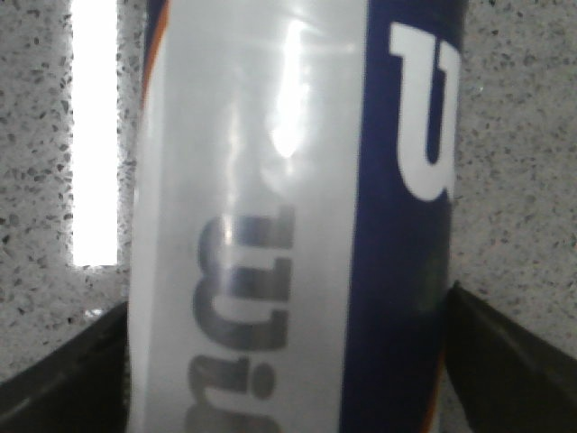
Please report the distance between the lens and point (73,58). Maybe 12.5 cm.
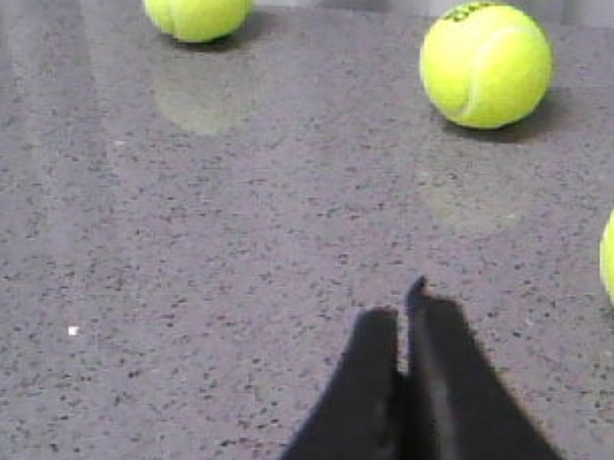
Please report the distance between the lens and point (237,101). Maybe 55.5 cm.
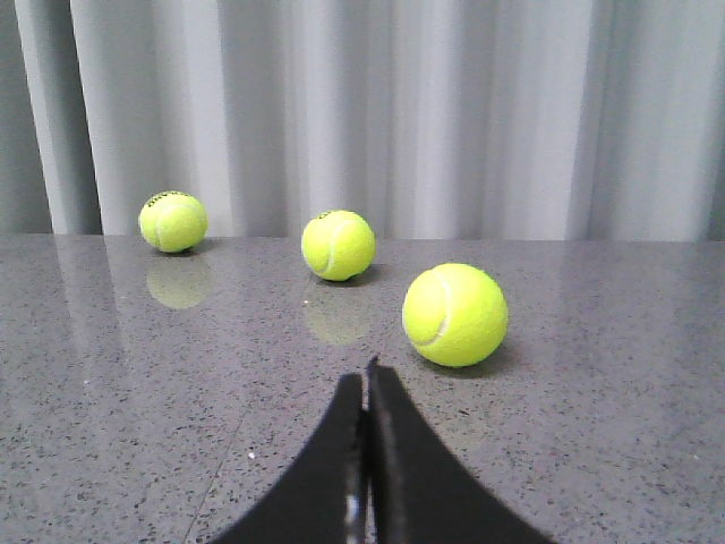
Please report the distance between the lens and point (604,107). Maybe 62.0 cm.
